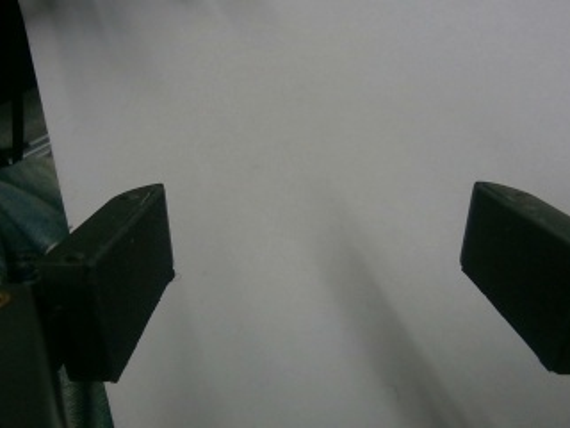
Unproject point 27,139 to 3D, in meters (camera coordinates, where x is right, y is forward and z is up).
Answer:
(-0.738, 1.112, 0.212)

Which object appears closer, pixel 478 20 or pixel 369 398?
pixel 369 398

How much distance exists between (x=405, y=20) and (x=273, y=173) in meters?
0.134

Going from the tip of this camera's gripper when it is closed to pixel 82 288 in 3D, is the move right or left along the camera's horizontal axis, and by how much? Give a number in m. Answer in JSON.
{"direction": "left", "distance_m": 0.044}

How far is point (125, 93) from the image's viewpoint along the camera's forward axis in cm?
25.7

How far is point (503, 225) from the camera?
0.294 feet

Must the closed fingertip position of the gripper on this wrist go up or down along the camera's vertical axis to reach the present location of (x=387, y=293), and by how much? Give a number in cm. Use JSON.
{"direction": "down", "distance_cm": 2.6}

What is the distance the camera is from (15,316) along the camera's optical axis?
0.201 ft

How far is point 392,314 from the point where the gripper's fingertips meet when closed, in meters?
0.062

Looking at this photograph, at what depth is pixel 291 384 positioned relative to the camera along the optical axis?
148 mm

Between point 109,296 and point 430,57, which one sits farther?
point 430,57

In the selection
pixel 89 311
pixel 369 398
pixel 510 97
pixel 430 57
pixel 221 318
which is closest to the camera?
pixel 89 311

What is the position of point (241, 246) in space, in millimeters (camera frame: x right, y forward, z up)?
(-20, 182, -15)

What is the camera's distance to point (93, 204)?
0.214 meters

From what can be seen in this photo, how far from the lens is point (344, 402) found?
14.1cm

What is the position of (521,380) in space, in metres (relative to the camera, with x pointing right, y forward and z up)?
(0.082, 0.133, -0.058)

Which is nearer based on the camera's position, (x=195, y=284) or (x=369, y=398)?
(x=369, y=398)

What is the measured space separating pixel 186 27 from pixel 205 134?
11.0 cm

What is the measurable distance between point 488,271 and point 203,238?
0.130 m

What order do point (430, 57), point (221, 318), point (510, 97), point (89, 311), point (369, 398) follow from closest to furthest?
point (89, 311) → point (369, 398) → point (221, 318) → point (510, 97) → point (430, 57)

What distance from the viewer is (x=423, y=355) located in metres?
0.143

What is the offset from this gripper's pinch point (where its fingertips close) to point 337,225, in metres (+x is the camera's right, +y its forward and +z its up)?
(0.014, 0.066, 0.001)

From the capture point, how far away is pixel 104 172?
0.225m

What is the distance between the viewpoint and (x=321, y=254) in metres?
0.172

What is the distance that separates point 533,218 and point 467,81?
150 millimetres

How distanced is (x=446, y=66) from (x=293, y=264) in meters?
0.141

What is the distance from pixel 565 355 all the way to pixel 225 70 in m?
0.231
